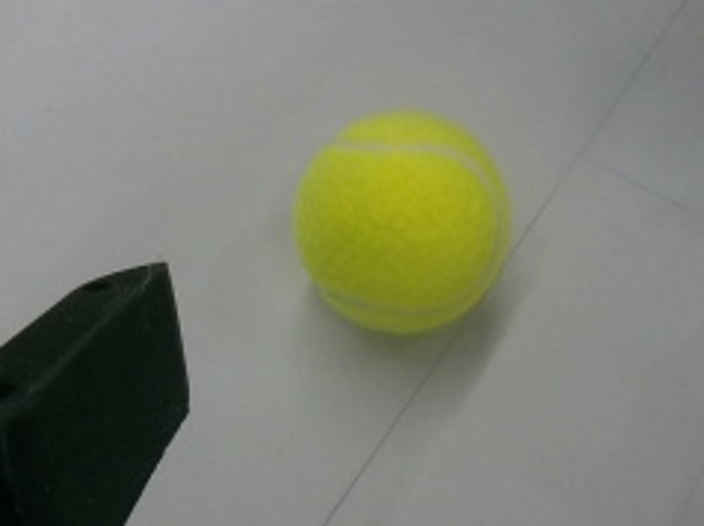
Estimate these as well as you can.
> Is the width of the tennis ball at x=406, y=223 above 5 inches?
No
> How far is the tennis ball at x=406, y=223 from me, looking through this camera in inches?
6.7 inches
